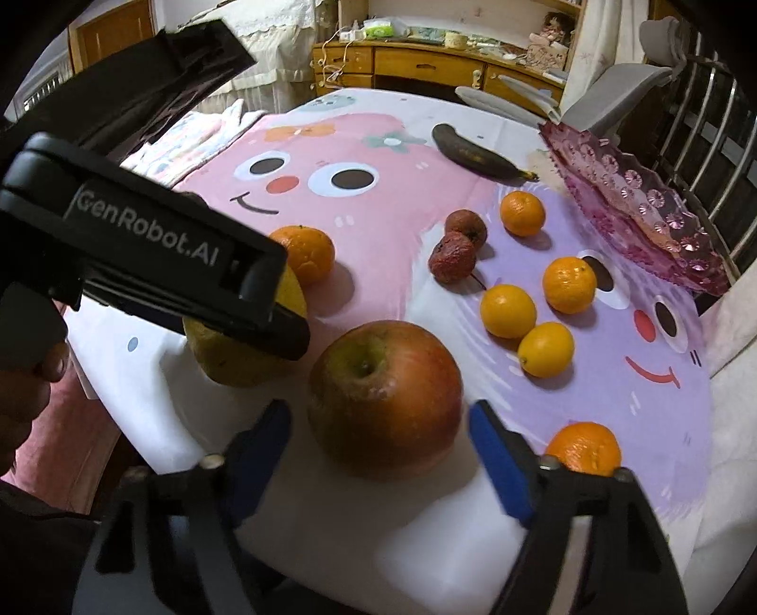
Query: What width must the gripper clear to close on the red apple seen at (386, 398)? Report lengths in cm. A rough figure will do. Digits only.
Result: 6
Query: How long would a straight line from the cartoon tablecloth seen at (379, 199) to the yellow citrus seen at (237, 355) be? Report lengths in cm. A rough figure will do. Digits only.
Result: 18
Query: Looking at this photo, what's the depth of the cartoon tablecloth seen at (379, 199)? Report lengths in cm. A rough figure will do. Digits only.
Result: 24
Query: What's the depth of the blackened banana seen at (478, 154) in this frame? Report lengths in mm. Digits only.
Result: 250
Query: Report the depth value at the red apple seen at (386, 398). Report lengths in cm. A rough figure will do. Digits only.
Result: 10
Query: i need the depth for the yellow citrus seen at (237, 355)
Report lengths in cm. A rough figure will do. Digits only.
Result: 11
